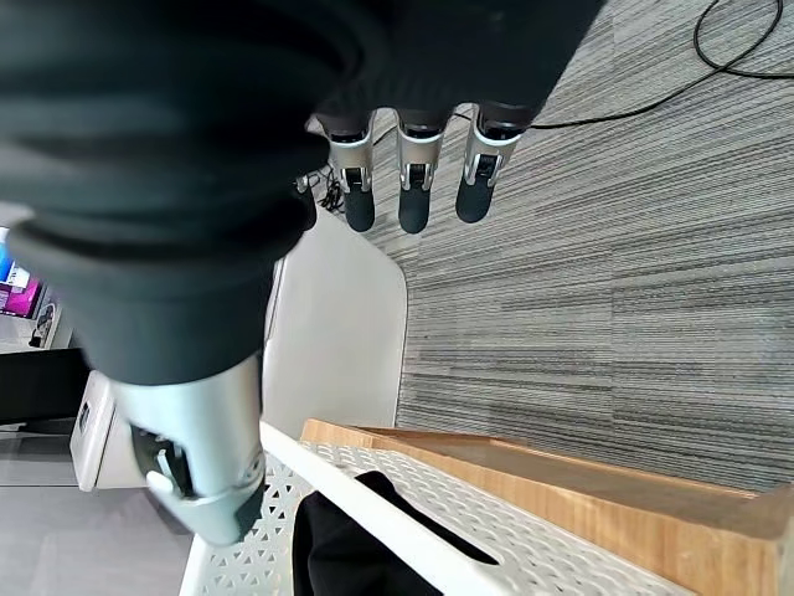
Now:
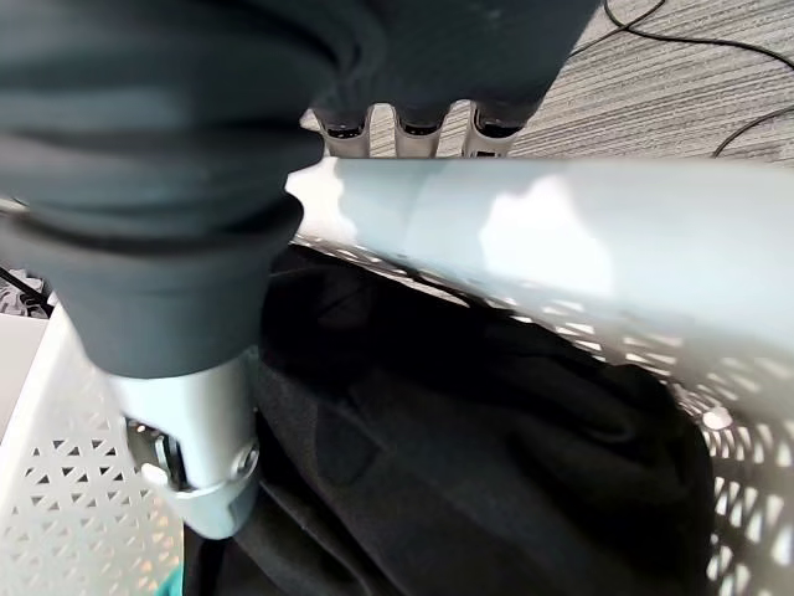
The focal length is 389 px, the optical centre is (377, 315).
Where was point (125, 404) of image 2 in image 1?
on the gripper
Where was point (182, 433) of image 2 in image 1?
on the gripper
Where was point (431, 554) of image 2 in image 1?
out of view
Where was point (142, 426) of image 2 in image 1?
on the gripper
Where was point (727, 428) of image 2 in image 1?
out of view
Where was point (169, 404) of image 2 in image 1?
on the gripper
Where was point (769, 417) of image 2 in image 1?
out of view
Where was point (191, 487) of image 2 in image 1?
on the gripper
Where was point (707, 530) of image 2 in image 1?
out of view
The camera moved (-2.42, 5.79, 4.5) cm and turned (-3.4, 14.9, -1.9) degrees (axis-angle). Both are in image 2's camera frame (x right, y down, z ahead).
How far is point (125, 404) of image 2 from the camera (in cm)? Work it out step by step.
Same point in image 1: it moves with the camera, so can't triangulate
Estimated depth ≈ 5.2 cm
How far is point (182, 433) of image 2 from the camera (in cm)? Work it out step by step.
Same point in image 1: it moves with the camera, so can't triangulate
Estimated depth ≈ 5.7 cm
